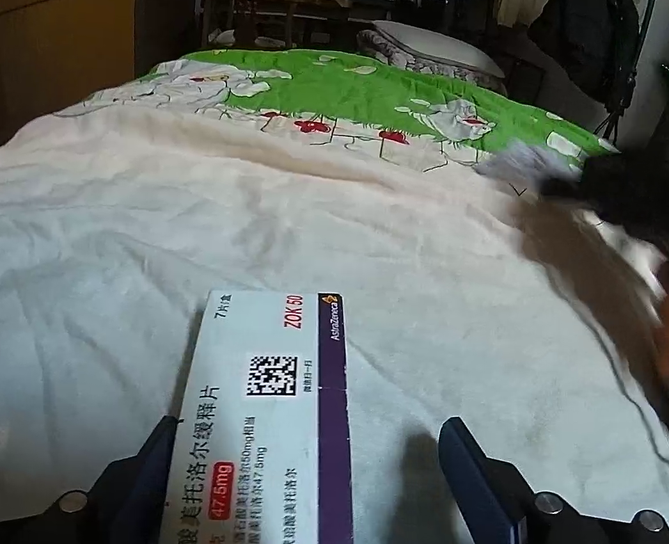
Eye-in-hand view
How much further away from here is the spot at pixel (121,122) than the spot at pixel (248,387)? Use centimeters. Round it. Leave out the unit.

15

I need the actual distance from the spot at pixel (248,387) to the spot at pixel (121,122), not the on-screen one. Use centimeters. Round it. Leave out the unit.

25

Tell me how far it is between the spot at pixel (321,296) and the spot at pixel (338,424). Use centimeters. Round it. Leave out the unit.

5

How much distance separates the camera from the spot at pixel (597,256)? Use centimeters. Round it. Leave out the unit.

24

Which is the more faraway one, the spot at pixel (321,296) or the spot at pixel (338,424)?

spot at pixel (321,296)

